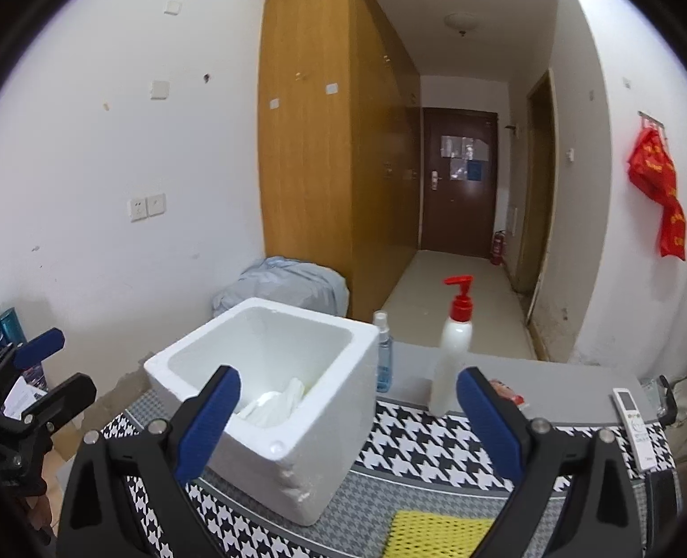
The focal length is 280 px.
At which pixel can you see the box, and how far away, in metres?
(321, 416), 0.169 metres

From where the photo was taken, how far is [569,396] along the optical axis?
0.313 meters

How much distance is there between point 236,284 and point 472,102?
357.9 cm

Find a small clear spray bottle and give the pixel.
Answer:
[383, 358]

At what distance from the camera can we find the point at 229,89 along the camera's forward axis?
1112 mm

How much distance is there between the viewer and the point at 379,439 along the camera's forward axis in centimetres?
30.9

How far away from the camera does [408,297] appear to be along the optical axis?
240.6cm

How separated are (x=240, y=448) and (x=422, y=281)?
2.734 m

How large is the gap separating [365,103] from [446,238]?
8.688ft

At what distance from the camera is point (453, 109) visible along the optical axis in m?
2.924

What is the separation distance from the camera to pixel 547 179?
1.888m

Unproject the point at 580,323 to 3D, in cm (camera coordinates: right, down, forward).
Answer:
(117.9, 20.6, 96.4)

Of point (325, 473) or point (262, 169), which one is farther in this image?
point (262, 169)

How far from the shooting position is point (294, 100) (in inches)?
49.38

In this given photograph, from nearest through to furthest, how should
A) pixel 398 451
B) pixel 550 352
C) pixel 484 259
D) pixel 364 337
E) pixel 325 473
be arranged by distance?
1. pixel 325 473
2. pixel 364 337
3. pixel 398 451
4. pixel 550 352
5. pixel 484 259

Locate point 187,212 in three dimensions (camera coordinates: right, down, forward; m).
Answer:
(-0.723, -0.316, 1.093)

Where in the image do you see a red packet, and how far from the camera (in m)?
(508, 389), 0.335 m

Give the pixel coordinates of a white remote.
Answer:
(633, 425)

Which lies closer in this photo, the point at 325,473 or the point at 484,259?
the point at 325,473

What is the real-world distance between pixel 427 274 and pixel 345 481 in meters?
2.823

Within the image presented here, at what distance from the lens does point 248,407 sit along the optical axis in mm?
316
